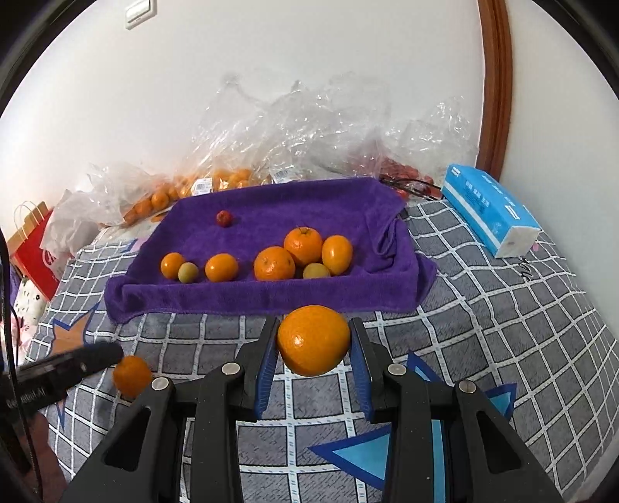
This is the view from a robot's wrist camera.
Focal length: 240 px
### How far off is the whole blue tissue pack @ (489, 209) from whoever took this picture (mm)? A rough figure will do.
236 mm

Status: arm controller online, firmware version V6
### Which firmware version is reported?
The reported firmware version is V6.

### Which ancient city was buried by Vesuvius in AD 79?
Pompeii

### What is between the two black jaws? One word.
Orange

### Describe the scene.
A black gripper reaches over a grey patterned cloth with star shapes on it. Behind it, several round fruits rest on a purple towel, with clear plastic bags of more fruit at the back. A blue and white box sits on the right and a red bag is on the left.

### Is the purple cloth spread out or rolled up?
The purple cloth is spread out.

